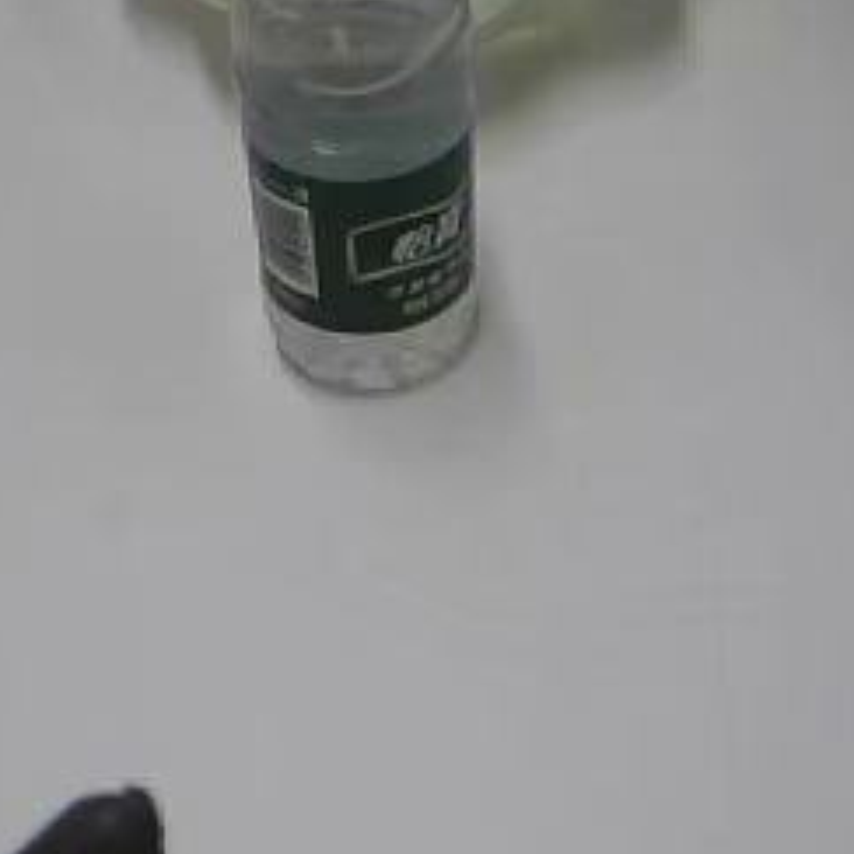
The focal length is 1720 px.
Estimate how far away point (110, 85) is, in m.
0.566
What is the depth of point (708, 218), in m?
0.520
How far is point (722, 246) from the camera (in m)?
0.512
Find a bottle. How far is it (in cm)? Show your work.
Location: (351, 12)
Edges: (235, 57), (469, 43)
Apparent size = sqrt((469 - 235)^2 + (57 - 43)^2) = 234 px
True size: about 5.6 cm
Distance from the camera = focal length * true size / apparent size = 1720 * 5.6 / 234 = 41.2 cm
